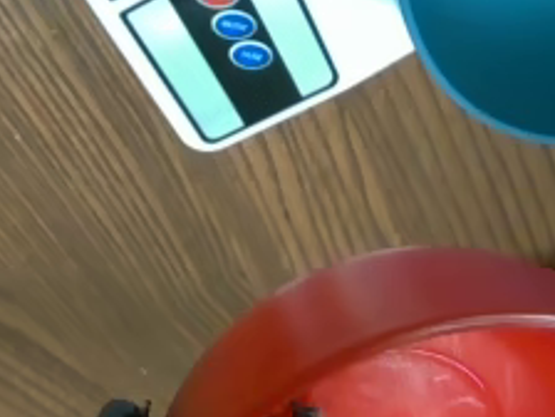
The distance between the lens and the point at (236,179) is 13.4 inches.
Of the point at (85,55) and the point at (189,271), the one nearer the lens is the point at (85,55).
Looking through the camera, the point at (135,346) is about 15.2 inches away.
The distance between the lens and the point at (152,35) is 10.5 inches.
